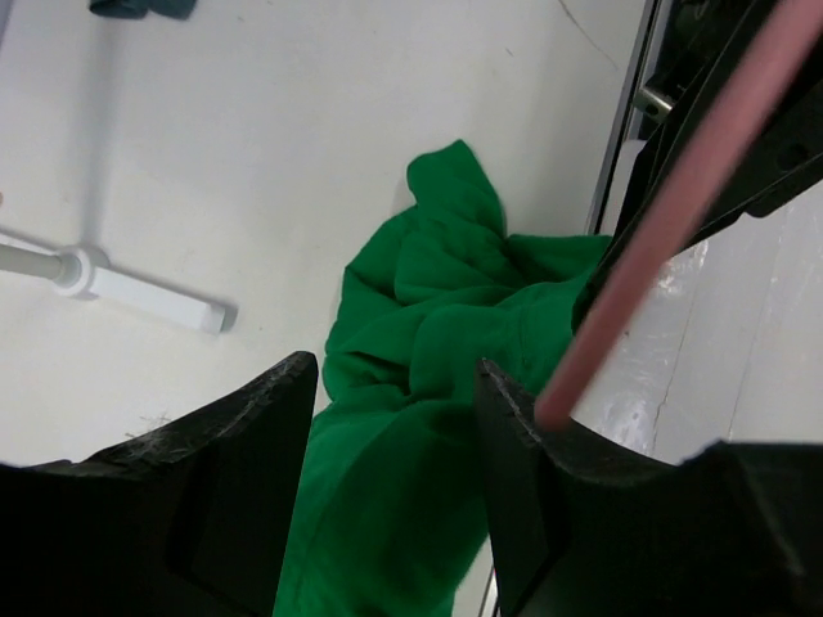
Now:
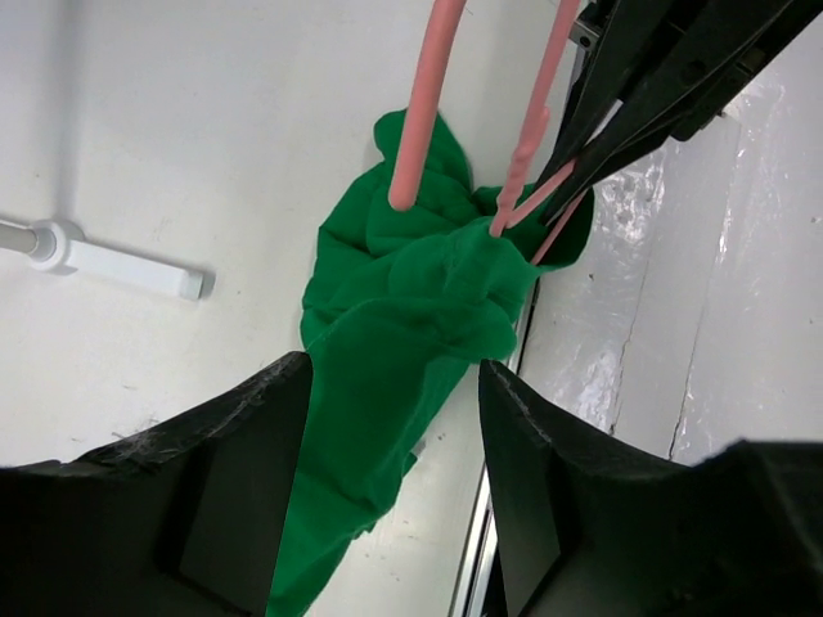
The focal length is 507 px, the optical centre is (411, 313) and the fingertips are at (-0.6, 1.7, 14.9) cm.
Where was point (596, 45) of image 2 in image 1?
[670, 116]
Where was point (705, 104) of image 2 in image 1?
[790, 184]
